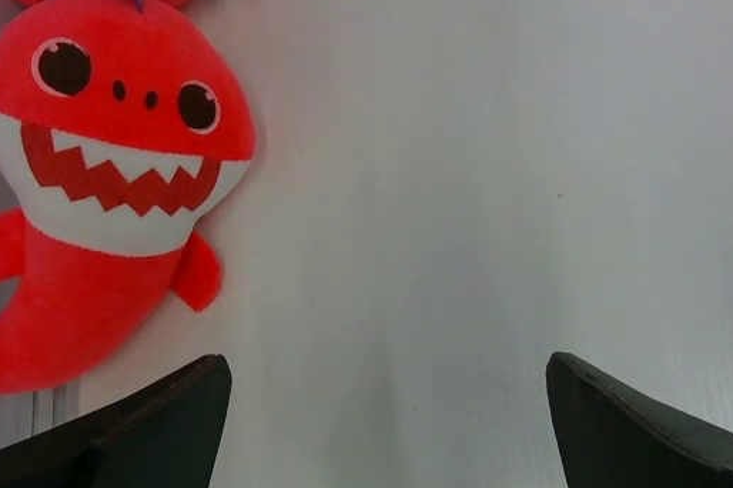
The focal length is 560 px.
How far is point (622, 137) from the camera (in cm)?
27.9
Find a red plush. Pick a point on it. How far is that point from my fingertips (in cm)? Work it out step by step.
Where the fingertips would meet: pixel (385, 369), depth: about 14.9 cm
Red plush: pixel (110, 114), depth: about 23.1 cm
Ahead = object depth - fingertip depth = 23.1 - 14.9 = 8.2 cm
Right of the fingertips: about -11.5 cm
Down from the fingertips: about -9.6 cm
Straight-line distance = sqrt(ahead^2 + right^2 + down^2) = sqrt(8.2^2 + (-11.5)^2 + (-9.6)^2) = 17.1 cm
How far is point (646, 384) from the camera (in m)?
0.253
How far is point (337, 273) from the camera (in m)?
0.290
